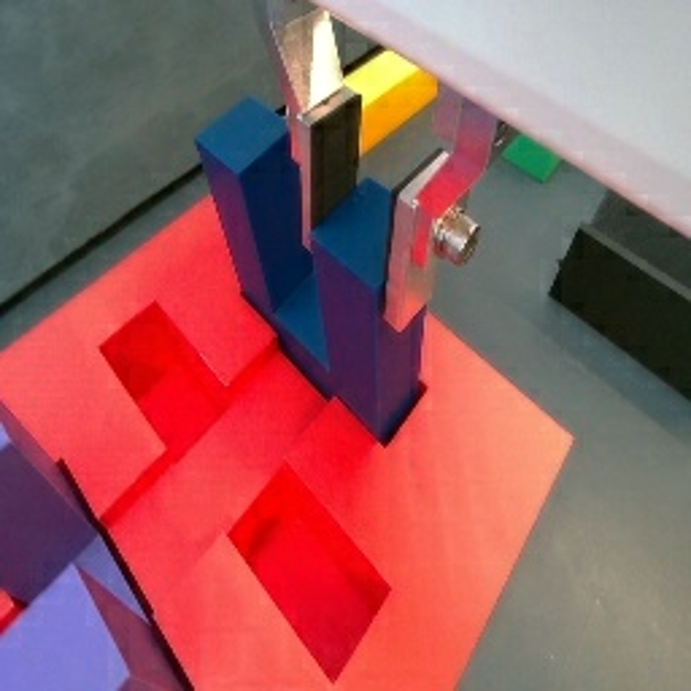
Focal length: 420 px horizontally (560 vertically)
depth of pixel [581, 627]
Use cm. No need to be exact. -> about 21 centimetres
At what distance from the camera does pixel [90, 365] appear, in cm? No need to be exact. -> about 21 centimetres
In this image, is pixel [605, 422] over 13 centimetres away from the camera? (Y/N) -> Y
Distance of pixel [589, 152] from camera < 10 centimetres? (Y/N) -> Y
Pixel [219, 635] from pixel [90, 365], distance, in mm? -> about 120 millimetres
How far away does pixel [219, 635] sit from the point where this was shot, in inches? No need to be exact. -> about 6 inches
